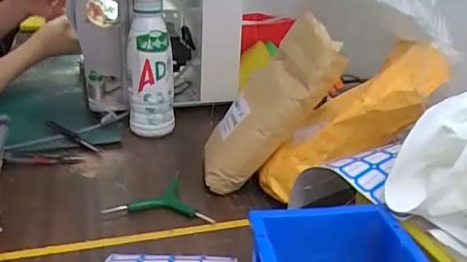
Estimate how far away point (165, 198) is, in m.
0.564
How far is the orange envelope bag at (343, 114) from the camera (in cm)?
55.3
